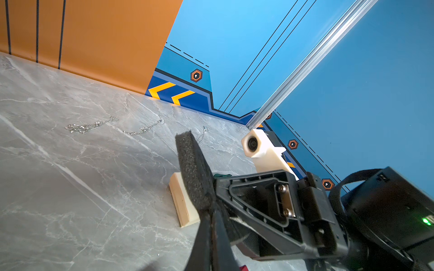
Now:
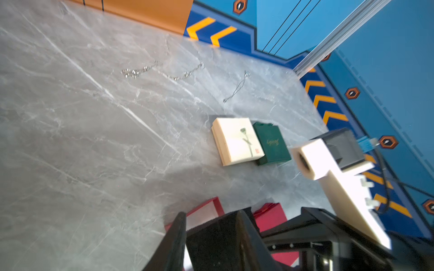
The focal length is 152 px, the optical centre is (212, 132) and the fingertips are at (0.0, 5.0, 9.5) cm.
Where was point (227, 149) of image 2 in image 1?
[185, 207]
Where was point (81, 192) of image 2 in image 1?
out of view
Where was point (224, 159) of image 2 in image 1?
[182, 219]
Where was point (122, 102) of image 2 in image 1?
[59, 160]
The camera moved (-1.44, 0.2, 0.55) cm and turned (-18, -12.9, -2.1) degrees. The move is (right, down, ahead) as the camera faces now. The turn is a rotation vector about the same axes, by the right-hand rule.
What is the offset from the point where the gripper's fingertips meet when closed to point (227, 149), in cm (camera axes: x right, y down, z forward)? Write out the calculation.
In image 1: (185, 207)
Lens distortion: small
Without the rotation = (185, 207) rotated by (18, 12.9, 2.1) degrees = (219, 153)
Disparity in x = 219 − 227 = -8 px, too small to triangulate
Depth ≈ 28.5 cm
Right of the camera ≈ 2.8 cm
Down from the camera ≈ 3.0 cm
Offset = (right, down, depth) − fingertips = (2.8, 3.0, 28.5) − (0.0, 5.0, 9.5) = (2.8, -2.0, 19.0) cm
Between the fingers? no
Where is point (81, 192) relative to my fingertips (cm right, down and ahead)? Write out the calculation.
In image 1: out of view, so can't triangulate
Depth ≈ 19.2 cm
Right of the camera ≈ -16.6 cm
Down from the camera ≈ 7.0 cm
Offset = (right, down, depth) − fingertips = (-16.6, 7.0, 19.2) − (0.0, 5.0, 9.5) = (-16.6, 2.0, 9.7) cm
Between the fingers? no
